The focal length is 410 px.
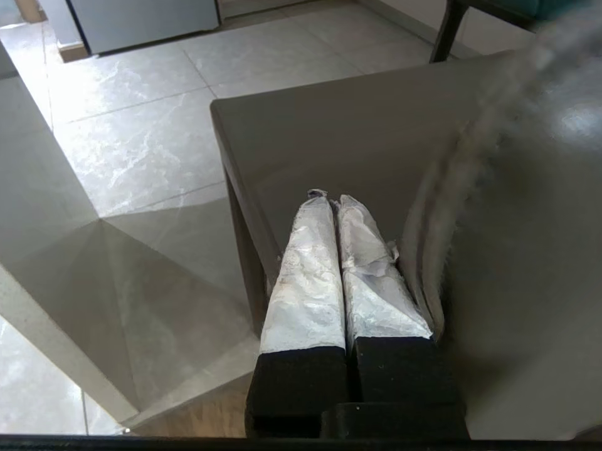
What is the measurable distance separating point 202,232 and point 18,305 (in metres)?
0.658

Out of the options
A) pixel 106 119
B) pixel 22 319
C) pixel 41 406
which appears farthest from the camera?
pixel 106 119

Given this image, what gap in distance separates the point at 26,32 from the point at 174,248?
1.889 meters

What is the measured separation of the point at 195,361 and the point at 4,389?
395 millimetres

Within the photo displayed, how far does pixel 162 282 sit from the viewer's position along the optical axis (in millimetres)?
1017

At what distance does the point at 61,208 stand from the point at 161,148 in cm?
67.6

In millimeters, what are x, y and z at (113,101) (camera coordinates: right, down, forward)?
(-767, -510, 1656)

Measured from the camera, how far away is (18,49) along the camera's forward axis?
2.008m

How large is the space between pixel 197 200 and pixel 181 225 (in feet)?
0.357

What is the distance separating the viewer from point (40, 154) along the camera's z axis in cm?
77.4

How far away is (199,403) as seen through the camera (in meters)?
0.805

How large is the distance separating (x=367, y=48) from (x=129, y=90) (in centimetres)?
111.7

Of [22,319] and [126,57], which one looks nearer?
[22,319]

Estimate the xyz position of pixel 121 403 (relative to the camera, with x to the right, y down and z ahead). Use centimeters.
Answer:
(-32.7, 32.5, 73.0)

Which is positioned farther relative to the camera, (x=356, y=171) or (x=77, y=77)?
(x=77, y=77)

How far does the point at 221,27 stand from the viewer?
2.146m

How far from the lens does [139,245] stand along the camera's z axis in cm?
110.2

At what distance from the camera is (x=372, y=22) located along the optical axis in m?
2.198

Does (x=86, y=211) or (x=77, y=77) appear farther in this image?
(x=77, y=77)

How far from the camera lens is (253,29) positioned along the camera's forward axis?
2.136 m

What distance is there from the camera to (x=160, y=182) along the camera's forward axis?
4.243 feet

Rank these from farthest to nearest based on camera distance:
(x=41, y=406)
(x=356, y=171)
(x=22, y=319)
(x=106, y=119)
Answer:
(x=106, y=119), (x=41, y=406), (x=22, y=319), (x=356, y=171)

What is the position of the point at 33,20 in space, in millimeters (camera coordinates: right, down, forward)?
(-1482, -1134, 2228)
